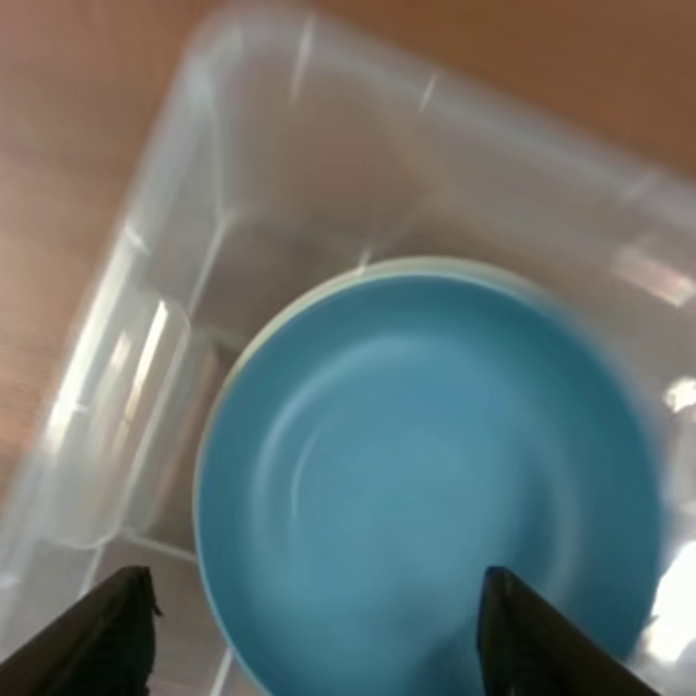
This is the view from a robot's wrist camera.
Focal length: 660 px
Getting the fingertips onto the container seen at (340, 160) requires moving one centimetre right, three centimetres up and twenty centimetres forward.
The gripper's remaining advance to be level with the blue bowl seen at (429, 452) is twenty centimetres.
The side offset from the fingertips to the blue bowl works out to five centimetres right.
